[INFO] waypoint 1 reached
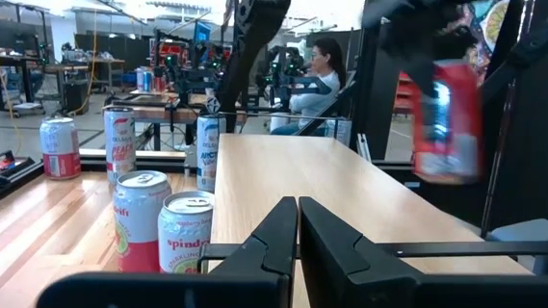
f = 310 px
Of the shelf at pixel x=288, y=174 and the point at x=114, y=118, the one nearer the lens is the shelf at pixel x=288, y=174.
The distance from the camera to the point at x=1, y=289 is 0.342 metres.
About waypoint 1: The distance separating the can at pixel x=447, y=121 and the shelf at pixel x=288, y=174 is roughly 0.170 metres.
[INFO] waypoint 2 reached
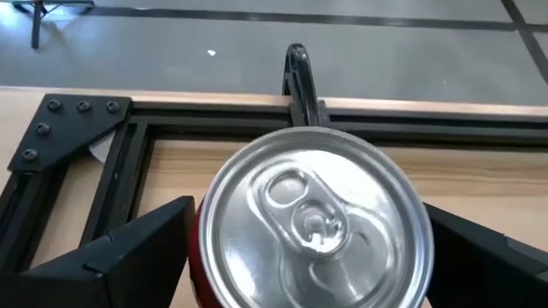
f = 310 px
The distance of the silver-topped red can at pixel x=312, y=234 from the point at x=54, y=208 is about 0.191 metres.
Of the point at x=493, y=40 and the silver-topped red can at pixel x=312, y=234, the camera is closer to the silver-topped red can at pixel x=312, y=234.
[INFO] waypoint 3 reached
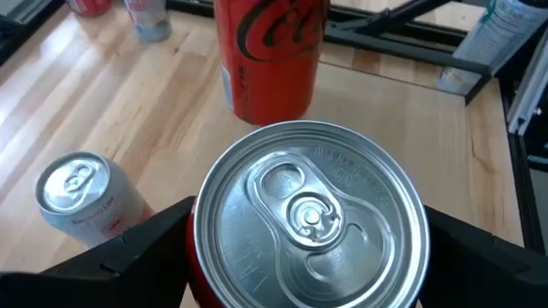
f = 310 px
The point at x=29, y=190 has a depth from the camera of 0.358 metres.
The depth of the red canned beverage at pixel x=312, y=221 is 0.075 metres.
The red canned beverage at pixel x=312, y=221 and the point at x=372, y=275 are 0.018 metres apart.
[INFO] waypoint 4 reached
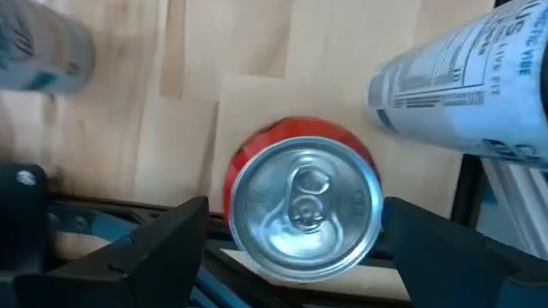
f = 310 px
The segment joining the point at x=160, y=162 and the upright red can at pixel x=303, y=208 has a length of 0.153 metres.
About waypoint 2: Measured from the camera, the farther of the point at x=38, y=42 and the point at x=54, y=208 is the point at x=38, y=42.
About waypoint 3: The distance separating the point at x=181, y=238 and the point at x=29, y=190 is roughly 0.379 metres.
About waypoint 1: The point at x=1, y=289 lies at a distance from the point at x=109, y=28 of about 5.065 metres.
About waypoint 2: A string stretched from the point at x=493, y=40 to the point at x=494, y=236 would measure 2.038 metres.
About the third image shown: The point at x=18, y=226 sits 0.336 metres from the camera.
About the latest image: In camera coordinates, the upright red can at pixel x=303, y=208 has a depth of 0.120 metres.
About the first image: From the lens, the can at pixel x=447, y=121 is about 0.314 metres away.
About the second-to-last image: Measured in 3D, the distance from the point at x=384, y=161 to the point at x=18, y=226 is 0.408 metres.
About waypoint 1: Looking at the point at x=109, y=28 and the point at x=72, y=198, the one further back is the point at x=109, y=28.
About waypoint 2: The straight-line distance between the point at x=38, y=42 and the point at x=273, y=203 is 1.976 metres.
